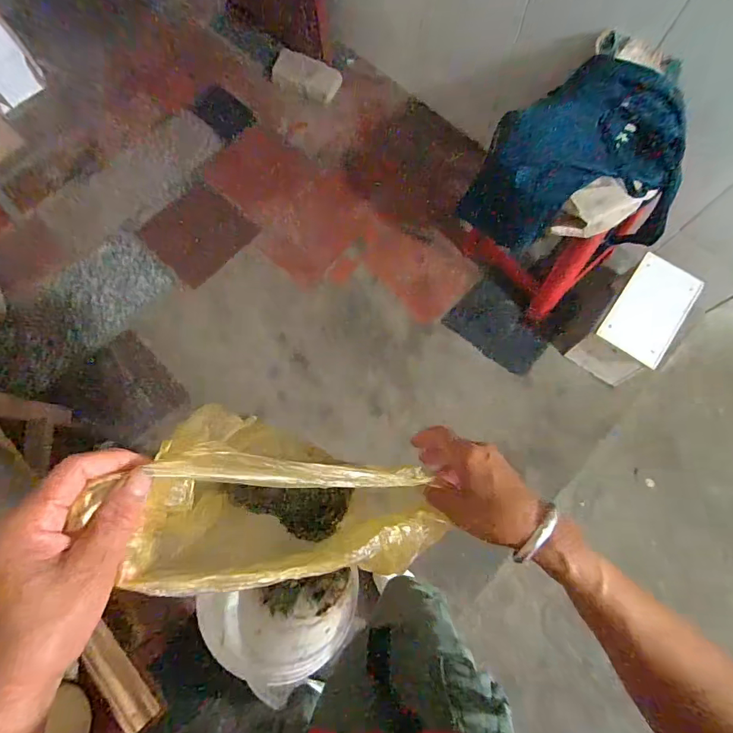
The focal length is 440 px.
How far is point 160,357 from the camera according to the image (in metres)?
1.368

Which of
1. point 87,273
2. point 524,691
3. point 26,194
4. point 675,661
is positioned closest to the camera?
point 675,661

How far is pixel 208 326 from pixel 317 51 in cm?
111.4

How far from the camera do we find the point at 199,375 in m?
1.346

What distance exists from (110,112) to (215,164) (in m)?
0.415

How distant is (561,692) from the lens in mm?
1084

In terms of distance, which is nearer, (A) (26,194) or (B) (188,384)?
(B) (188,384)

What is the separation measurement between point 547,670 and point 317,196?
5.272ft

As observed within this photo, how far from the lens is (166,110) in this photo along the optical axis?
5.237 feet

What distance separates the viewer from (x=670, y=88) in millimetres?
917

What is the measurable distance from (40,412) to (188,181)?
3.035ft

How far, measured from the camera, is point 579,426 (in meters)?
1.280

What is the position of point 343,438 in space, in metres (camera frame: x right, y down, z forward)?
(-0.070, 0.220, 1.328)

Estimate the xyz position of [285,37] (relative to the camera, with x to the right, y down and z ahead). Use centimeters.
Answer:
(-29.4, -119.3, 157.8)

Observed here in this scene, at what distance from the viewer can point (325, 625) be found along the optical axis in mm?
1008

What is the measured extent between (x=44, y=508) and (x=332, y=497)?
0.283 m

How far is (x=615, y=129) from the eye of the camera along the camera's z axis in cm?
100.1

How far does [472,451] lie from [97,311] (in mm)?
1405

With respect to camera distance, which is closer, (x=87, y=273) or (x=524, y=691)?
(x=524, y=691)

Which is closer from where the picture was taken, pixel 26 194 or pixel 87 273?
pixel 87 273

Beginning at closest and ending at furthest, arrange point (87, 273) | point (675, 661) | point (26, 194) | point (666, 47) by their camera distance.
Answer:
point (675, 661) < point (666, 47) < point (87, 273) < point (26, 194)

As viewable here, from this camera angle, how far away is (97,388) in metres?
1.311

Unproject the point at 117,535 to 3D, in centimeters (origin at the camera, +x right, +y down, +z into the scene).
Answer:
(-13.3, 9.0, 23.2)
